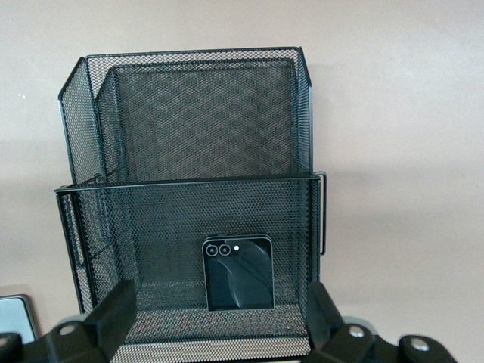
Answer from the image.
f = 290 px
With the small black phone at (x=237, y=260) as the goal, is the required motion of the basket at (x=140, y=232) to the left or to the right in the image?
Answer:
Right.
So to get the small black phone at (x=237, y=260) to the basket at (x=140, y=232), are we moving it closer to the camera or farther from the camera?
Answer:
Farther.
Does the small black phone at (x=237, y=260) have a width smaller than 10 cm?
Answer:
Yes.
